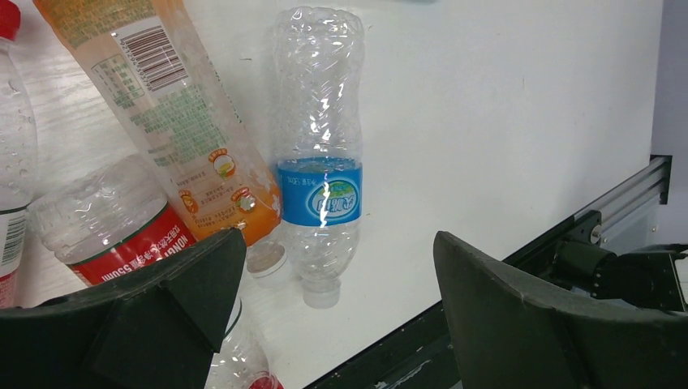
Suppose the picture is rotated 270 degrees clockwise. Is the red-labelled bottle at (113, 227) then in the top or bottom half?
Answer:
Bottom.
If someone pokes the left side of the orange bottle at (174, 113) from the camera's perspective, does it slide farther or closer with respect to the blue-labelled bottle at (319, 162)?
Answer:
Closer.
When pixel columns are numbered from the left, which object has the smaller column index, the red-labelled bottle at (113, 227) or the blue-labelled bottle at (319, 162)?
Answer:
The red-labelled bottle.
A graduated filter darkens the photo progressively toward its bottom edge. Which of the red-labelled bottle at (113, 227) or the orange bottle at (174, 113) gets darkened more?
Answer:
The red-labelled bottle.
If I rotate the picture 90 degrees clockwise, is the gripper below or above the orange bottle at (174, 113)?
Answer:
Below.
If the photo is cropped starting at the lower edge, would the red-labelled bottle at (113, 227) be removed before the blue-labelled bottle at (319, 162)?
Answer:
Yes.
